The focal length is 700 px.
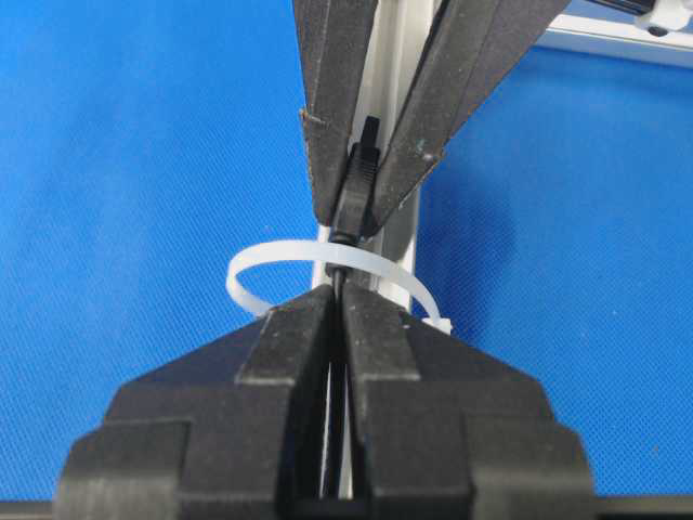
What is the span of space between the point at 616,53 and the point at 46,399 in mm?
239

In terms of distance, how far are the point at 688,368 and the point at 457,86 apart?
0.143 m

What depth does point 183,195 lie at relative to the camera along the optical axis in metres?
0.240

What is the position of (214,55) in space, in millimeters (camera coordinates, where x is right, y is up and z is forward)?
(-48, 81, 266)

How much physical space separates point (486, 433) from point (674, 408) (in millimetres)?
168

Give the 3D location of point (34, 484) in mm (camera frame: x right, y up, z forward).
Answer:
(-86, -60, 197)

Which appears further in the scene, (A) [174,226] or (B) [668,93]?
(B) [668,93]

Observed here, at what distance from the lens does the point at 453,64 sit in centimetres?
13.7

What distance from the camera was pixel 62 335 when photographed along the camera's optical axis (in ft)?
0.708

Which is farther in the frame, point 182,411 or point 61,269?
point 61,269

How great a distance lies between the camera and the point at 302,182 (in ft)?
0.806

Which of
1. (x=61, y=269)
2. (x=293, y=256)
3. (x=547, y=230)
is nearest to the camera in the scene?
(x=293, y=256)

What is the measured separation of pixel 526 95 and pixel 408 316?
0.554 feet

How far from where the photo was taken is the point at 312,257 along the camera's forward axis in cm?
14.6

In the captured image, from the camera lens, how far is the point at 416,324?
124 millimetres

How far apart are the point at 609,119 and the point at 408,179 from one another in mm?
149

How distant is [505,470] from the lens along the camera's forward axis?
0.078 m

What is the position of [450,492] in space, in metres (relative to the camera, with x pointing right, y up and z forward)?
(0.012, -0.024, 0.077)

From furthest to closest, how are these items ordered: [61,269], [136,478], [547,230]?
1. [547,230]
2. [61,269]
3. [136,478]

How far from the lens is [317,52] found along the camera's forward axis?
0.409 feet

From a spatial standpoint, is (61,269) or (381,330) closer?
(381,330)

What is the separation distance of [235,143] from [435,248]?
3.15 inches

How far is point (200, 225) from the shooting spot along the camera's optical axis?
9.28 inches
